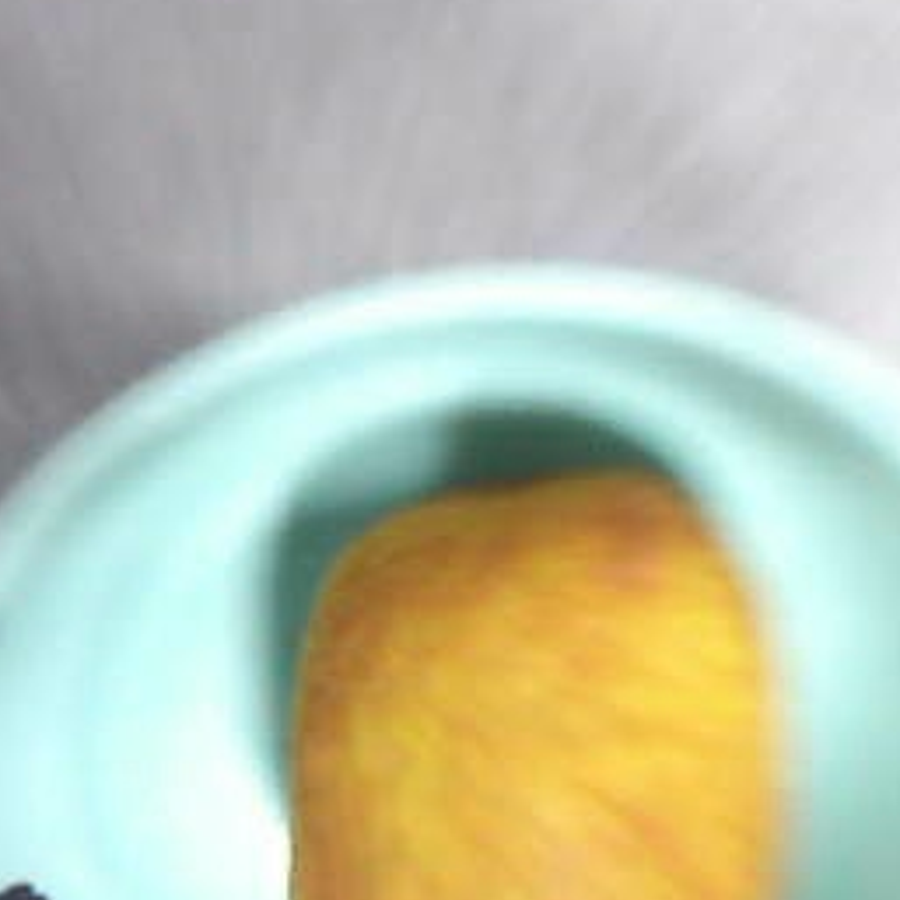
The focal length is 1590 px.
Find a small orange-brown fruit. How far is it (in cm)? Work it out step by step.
Position in the image: (537, 754)
Endpoints: (295, 791), (779, 791)
Apparent span = 779 − 295 = 484 px
True span ≈ 5.5 cm
Depth = focal length × true span / apparent span = 1590 × 5.5 / 484 = 18.1 cm
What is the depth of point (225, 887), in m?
0.214
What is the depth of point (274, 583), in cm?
20.7
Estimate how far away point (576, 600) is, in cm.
17.4
